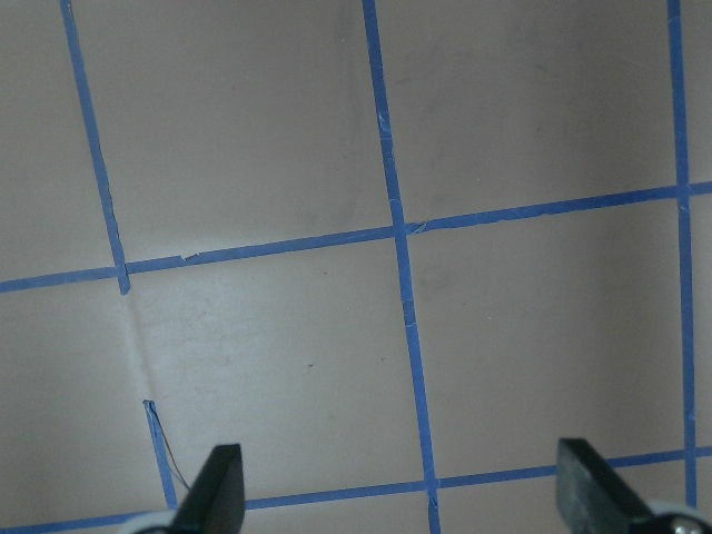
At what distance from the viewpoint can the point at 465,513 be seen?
0.489 meters

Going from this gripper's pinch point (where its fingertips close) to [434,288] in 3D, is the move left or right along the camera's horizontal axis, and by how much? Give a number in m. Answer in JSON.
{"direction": "right", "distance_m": 0.055}

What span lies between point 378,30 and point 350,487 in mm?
404

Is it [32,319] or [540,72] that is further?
[32,319]

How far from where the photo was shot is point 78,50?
42.3cm

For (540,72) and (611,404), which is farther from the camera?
(611,404)

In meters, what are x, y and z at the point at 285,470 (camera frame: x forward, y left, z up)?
(0.485, 0.068, -0.190)

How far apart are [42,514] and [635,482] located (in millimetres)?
567

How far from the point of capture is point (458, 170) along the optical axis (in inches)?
17.02

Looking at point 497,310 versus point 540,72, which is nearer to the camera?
point 540,72

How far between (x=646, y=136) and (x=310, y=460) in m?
0.406

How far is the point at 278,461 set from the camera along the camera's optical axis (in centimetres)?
48.4

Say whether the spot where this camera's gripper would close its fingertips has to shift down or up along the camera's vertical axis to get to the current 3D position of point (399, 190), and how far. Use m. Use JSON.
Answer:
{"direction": "up", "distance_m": 0.122}

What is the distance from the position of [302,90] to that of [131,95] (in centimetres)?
14.2

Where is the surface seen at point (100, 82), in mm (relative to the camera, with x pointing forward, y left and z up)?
(427, 213, 152)

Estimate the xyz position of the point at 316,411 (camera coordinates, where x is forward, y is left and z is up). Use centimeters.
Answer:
(47.4, 3.8, -13.2)

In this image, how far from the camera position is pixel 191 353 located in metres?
0.467

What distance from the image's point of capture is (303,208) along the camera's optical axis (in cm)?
44.1

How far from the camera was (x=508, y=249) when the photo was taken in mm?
443

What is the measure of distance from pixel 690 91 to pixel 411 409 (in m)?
0.355

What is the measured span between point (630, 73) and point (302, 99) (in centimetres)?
26.6

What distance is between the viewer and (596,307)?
45.0 cm

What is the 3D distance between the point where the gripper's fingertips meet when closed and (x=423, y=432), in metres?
0.332

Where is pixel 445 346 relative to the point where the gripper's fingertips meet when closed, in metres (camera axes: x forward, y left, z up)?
(0.300, -0.066, -0.013)

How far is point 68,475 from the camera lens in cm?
49.2
